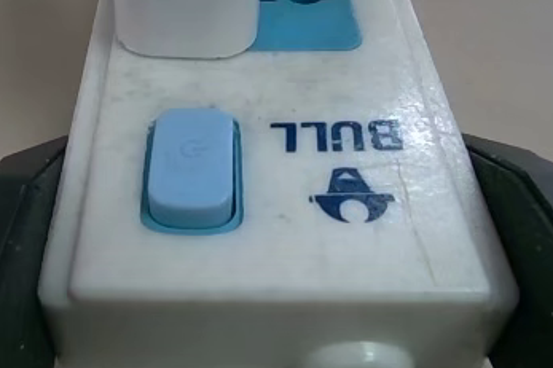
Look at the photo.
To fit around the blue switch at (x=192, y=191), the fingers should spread 12 millimeters.
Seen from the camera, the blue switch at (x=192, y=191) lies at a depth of 80 millimeters.
